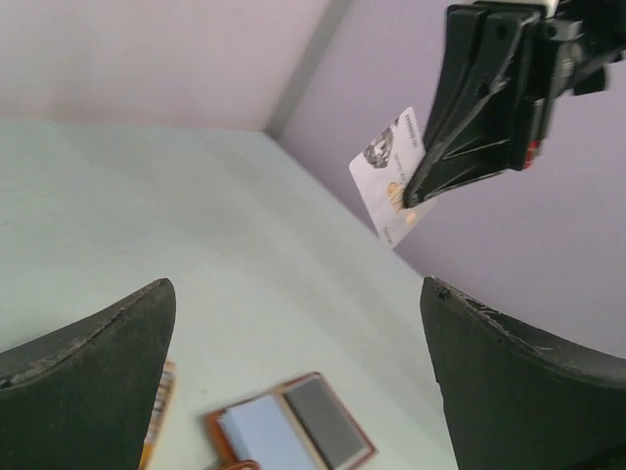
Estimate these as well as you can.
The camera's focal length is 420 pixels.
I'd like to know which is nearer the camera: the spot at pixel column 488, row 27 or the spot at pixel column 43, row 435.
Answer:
the spot at pixel column 43, row 435
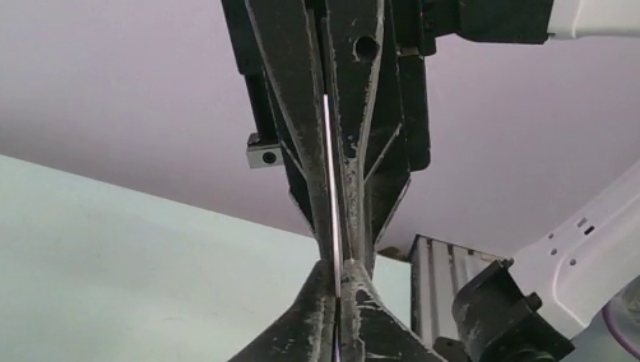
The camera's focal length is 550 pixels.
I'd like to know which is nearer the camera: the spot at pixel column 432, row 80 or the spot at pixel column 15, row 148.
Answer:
the spot at pixel column 432, row 80
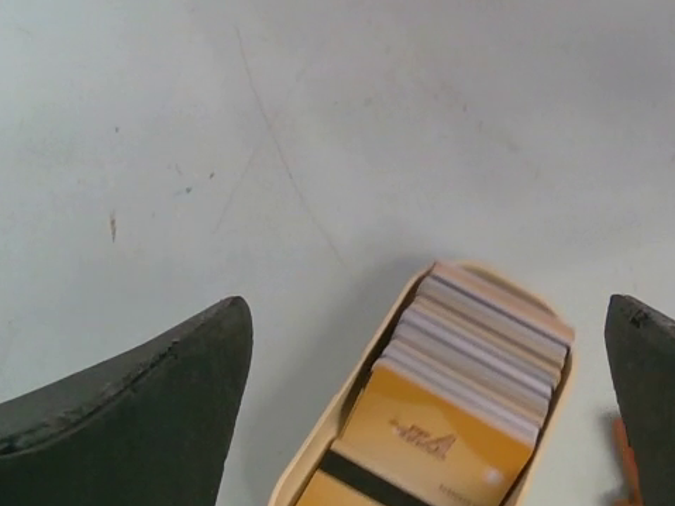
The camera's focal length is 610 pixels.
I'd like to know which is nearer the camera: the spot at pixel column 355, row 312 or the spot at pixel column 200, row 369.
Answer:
the spot at pixel column 200, row 369
